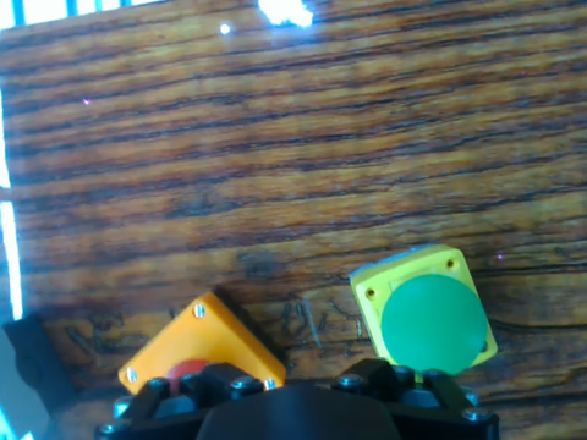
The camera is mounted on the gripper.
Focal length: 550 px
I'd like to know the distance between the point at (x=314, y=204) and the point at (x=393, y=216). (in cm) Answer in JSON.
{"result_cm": 5.8}
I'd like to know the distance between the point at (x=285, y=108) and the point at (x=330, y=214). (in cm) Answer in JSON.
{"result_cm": 8.5}
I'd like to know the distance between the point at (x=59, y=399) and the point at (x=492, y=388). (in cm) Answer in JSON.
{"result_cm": 31.0}
